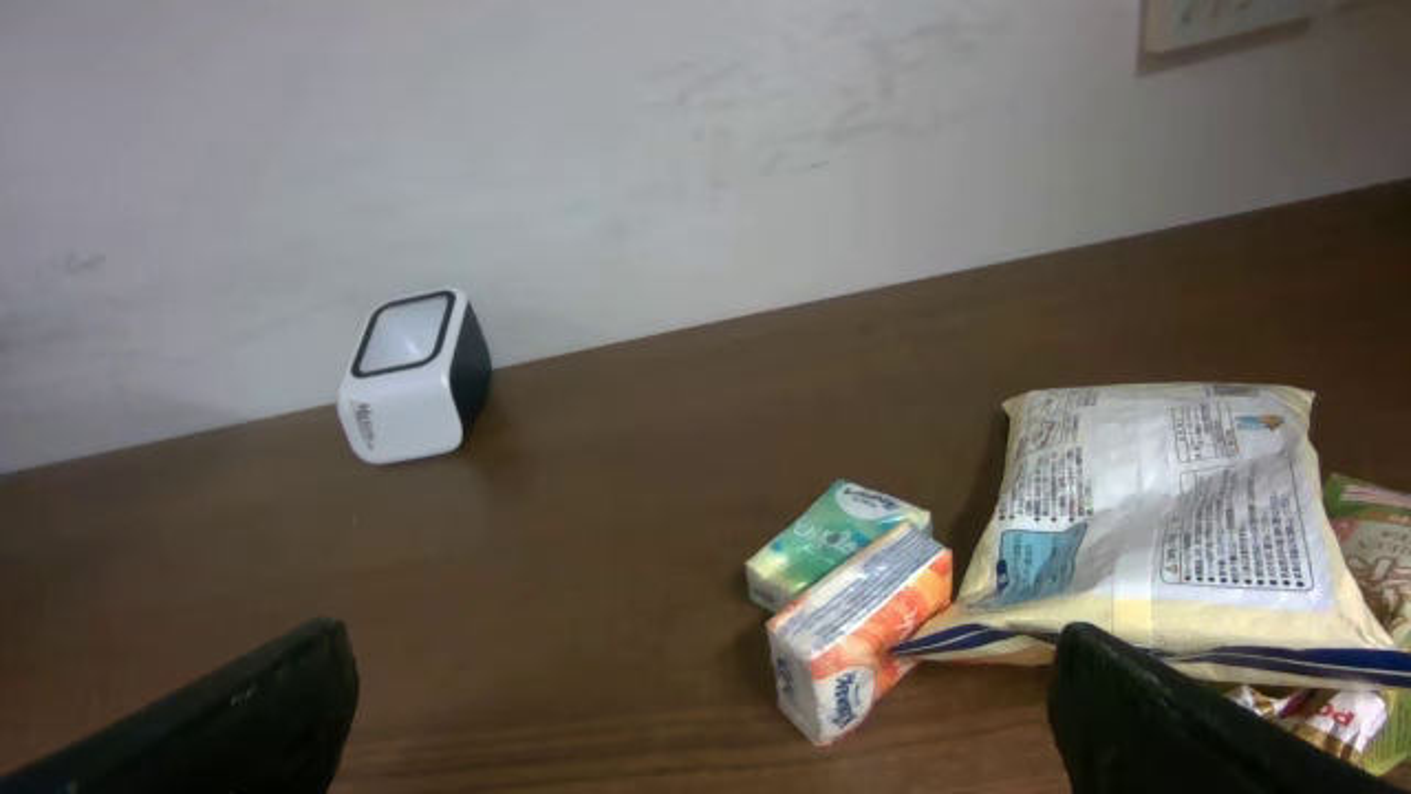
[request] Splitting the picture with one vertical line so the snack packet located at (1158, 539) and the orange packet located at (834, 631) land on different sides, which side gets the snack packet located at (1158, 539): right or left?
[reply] right
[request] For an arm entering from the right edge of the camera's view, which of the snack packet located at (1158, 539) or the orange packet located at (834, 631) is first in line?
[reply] the snack packet
